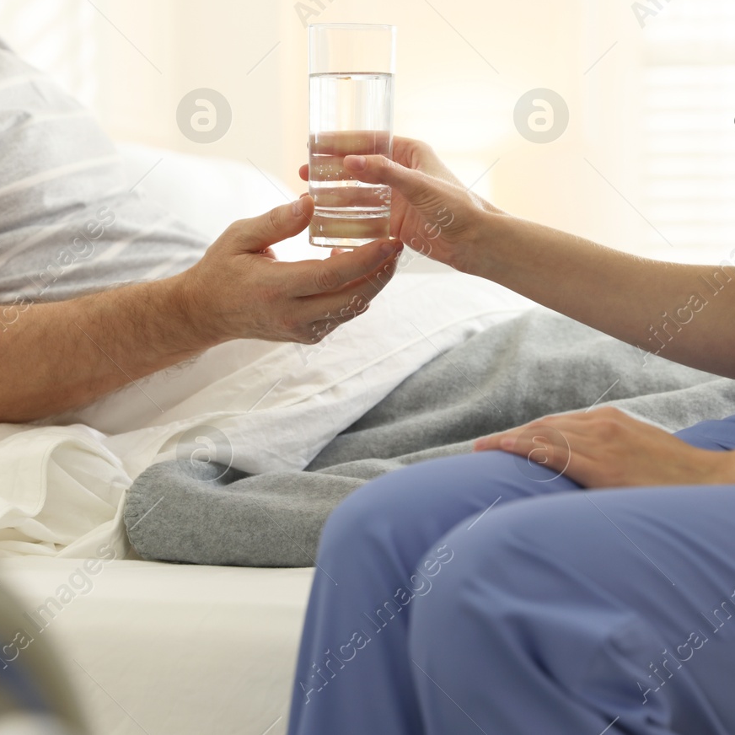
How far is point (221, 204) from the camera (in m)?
1.789
